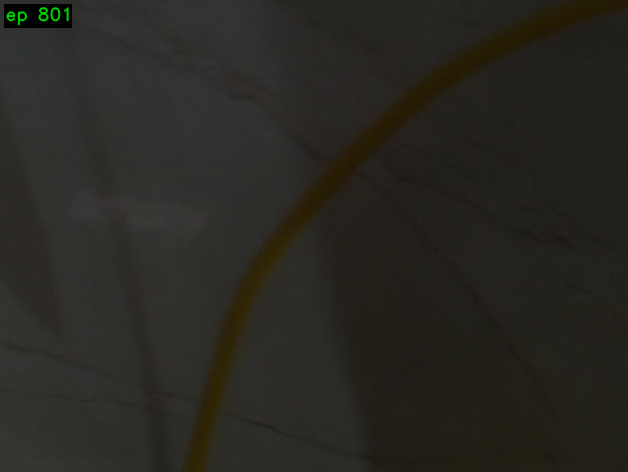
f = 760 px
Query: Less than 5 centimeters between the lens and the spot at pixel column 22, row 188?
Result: no
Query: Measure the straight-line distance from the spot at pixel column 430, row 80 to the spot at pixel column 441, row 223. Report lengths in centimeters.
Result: 1.4 centimeters
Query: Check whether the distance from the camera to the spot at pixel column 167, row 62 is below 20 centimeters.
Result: yes
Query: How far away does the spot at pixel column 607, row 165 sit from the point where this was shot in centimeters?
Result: 6.8 centimeters
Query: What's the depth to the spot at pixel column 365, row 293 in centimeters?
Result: 7.9 centimeters
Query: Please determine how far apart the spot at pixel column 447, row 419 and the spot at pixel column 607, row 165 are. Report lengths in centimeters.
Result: 3.1 centimeters
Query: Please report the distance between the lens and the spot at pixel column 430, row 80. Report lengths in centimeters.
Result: 7.0 centimeters
